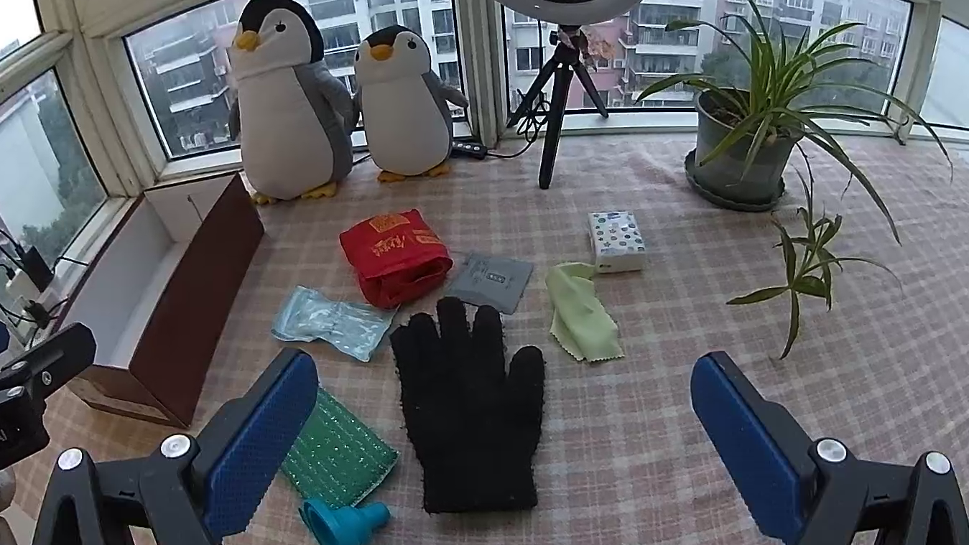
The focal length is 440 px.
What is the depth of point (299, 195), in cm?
60.9
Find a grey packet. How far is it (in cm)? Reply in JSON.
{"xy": [486, 281], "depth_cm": 46.1}
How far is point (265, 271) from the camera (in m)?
0.500
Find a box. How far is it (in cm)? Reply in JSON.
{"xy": [618, 245], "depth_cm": 45.7}
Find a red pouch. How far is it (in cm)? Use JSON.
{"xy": [394, 252], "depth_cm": 44.8}
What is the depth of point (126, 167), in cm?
63.4
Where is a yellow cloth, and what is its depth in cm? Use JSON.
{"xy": [582, 327], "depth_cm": 40.2}
